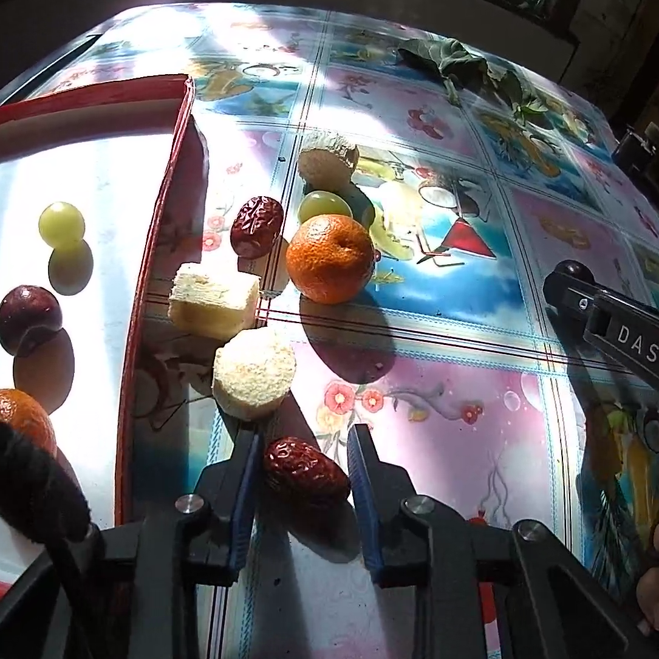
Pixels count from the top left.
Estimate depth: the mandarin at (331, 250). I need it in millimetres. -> Roughly 135 millimetres from the viewpoint.
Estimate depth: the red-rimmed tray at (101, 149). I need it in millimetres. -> Roughly 194 millimetres from the viewpoint.
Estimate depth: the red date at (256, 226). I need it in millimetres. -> Roughly 154 millimetres from the viewpoint.
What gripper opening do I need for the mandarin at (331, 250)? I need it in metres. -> I'd put it at 0.04 metres.
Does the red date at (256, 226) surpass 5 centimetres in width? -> nope
